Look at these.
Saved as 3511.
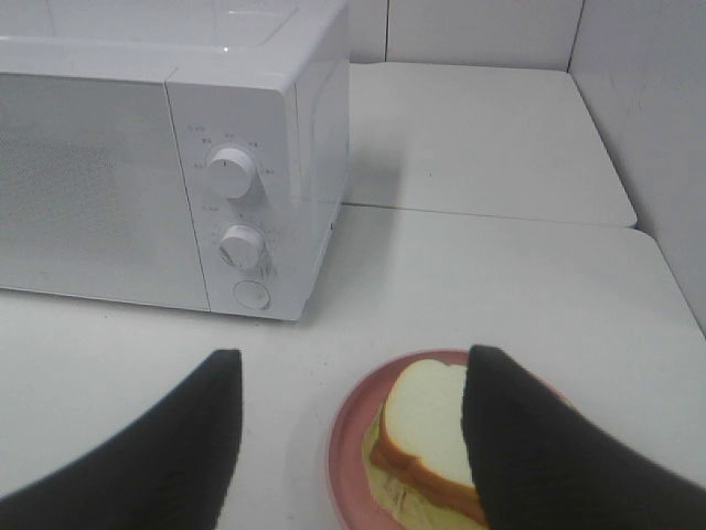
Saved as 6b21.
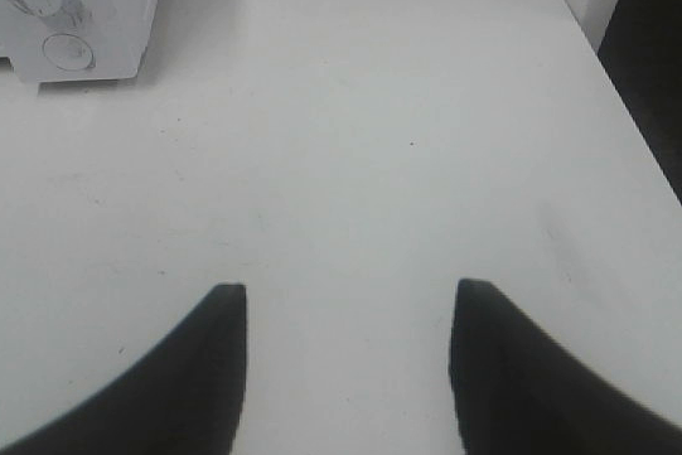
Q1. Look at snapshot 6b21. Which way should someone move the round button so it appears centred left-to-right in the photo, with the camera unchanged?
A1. right

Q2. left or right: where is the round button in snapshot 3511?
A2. left

